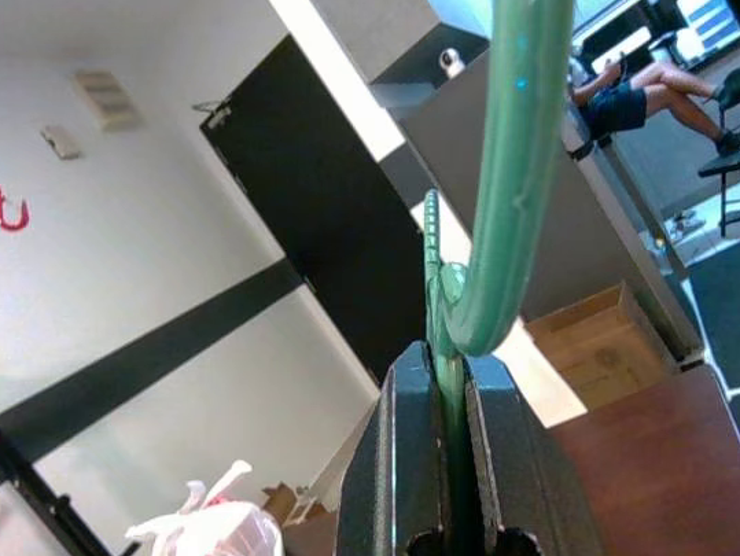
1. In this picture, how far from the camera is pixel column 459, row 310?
0.068 m.
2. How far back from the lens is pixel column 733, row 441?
0.486 m.
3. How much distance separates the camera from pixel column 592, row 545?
0.064 m.
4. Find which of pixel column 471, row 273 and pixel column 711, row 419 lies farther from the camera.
Pixel column 711, row 419.
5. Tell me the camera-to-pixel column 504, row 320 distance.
0.064 m.
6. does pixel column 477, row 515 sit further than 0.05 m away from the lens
Yes.
